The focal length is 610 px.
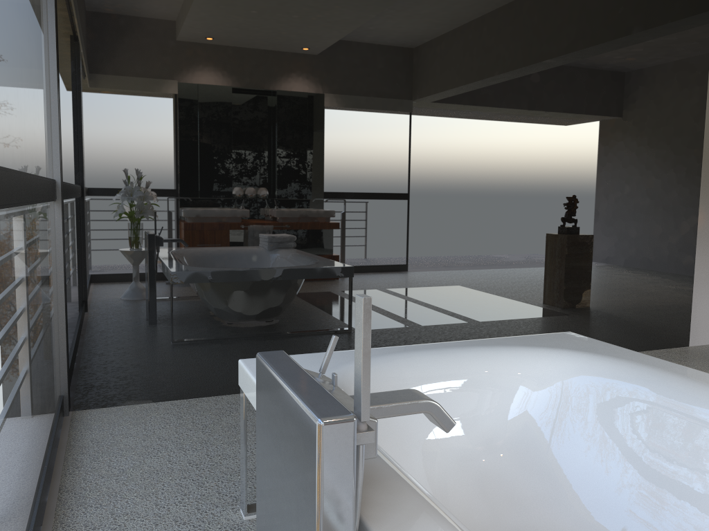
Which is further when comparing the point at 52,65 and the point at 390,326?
the point at 390,326

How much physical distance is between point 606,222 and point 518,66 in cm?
117

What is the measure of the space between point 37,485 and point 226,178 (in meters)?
1.65

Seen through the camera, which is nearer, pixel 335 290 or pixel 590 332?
pixel 335 290

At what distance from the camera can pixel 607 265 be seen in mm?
4009

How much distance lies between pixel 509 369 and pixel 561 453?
309 mm

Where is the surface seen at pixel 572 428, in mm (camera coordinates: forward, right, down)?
(1998, 711, 551)

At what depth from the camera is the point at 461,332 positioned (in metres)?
3.65

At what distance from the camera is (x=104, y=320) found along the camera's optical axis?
9.53ft

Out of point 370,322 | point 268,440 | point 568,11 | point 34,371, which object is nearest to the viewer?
point 370,322

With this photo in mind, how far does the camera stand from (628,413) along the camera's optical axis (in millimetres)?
1895

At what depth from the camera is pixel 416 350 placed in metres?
2.11

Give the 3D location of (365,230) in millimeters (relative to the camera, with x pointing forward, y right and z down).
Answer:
(3351, 59, -157)

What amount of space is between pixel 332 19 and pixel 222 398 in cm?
202

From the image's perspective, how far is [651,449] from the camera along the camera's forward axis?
1.79 m

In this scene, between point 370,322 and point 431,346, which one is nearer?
point 370,322

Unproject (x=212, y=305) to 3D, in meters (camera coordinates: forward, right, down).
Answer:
(3.09, -0.71, 0.23)

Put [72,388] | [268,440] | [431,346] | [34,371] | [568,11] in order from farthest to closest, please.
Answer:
[568,11] → [34,371] → [72,388] → [431,346] → [268,440]

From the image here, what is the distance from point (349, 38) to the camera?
3.21 meters

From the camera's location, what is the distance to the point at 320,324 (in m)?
3.31

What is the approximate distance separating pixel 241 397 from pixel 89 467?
81 cm

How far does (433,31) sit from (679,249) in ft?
7.62

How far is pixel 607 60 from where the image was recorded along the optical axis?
384 cm
